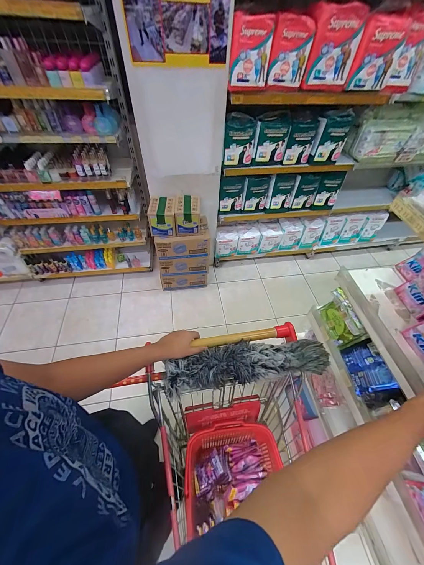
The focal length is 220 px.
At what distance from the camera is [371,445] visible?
0.31 meters

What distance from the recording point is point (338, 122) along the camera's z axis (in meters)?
1.29

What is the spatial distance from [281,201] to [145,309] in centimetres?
139.0

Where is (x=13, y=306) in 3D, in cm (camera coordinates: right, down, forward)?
(-171.2, 21.0, 189.5)

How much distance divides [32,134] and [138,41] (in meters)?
0.76

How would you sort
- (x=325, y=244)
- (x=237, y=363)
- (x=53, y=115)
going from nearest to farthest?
(x=237, y=363) < (x=53, y=115) < (x=325, y=244)

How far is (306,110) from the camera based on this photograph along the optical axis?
53.97 inches

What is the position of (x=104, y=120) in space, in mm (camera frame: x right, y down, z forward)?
(-582, -881, 1194)

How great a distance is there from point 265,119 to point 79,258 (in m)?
1.74

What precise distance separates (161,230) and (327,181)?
4.130 ft

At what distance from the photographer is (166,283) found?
1.85 m

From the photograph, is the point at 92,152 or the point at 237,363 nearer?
the point at 237,363

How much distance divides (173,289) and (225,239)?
0.62 m

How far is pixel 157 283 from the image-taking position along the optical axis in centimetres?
200.5

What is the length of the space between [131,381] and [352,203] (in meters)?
2.13

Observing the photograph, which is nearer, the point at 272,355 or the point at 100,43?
the point at 272,355

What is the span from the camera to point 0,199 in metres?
1.50

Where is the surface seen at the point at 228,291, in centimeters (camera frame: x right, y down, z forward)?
(14.8, 7.6, 194.6)

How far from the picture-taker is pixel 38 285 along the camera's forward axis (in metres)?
2.00

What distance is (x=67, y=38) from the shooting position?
1.30 m

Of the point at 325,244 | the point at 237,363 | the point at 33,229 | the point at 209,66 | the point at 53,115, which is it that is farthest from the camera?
the point at 325,244

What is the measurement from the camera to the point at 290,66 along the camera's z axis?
1039mm

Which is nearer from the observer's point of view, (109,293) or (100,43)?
(100,43)
